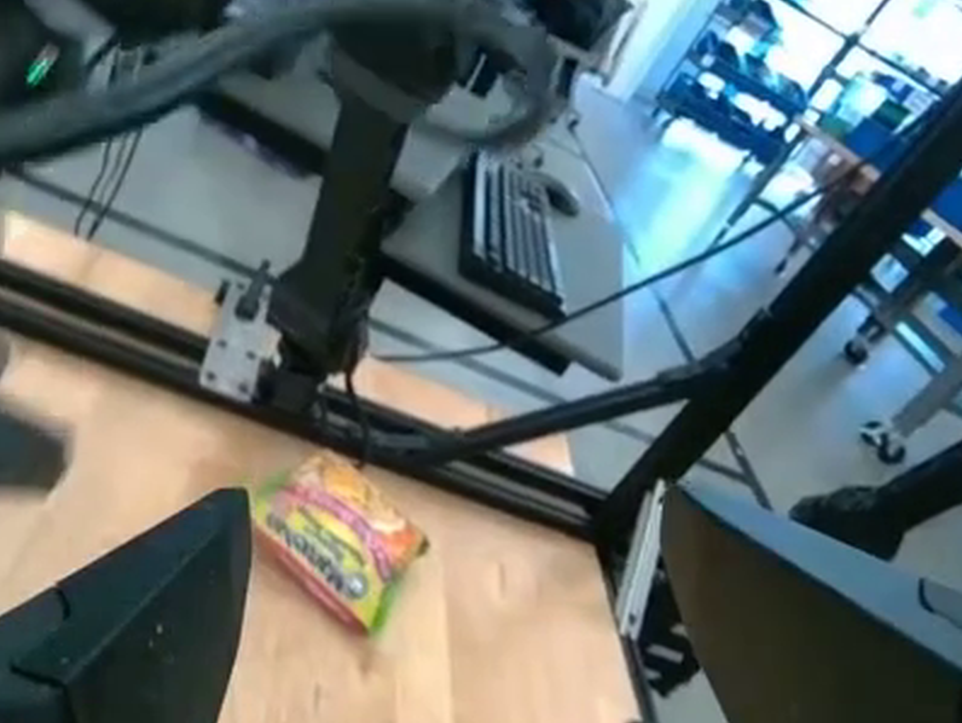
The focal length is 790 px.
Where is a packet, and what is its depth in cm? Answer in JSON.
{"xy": [342, 542], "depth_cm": 60.8}
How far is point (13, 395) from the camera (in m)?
0.63
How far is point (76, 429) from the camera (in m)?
0.63
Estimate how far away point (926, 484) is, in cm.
80.6
